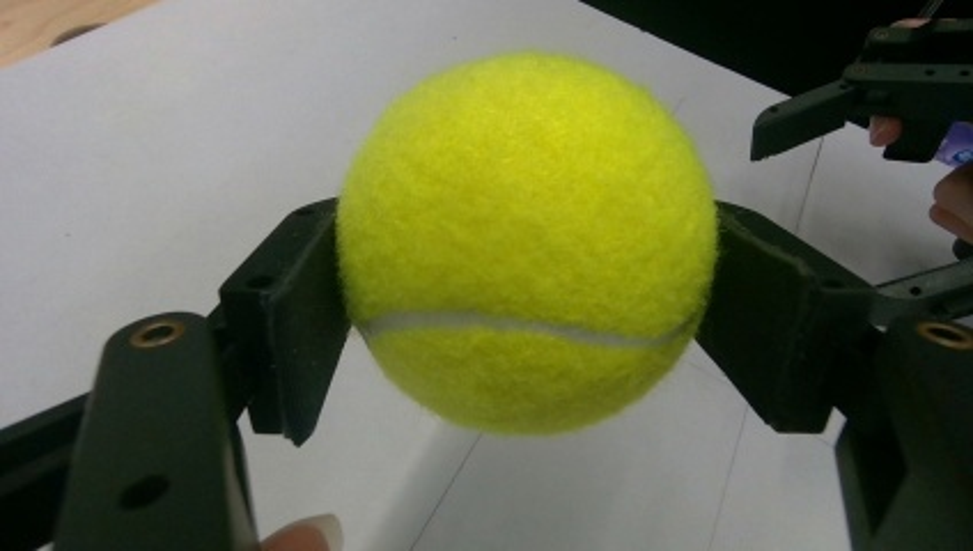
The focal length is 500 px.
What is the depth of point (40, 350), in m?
0.177
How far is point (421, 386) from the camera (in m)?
0.085
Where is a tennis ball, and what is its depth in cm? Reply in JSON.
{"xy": [528, 207], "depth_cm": 7.3}
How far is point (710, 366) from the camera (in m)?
0.224
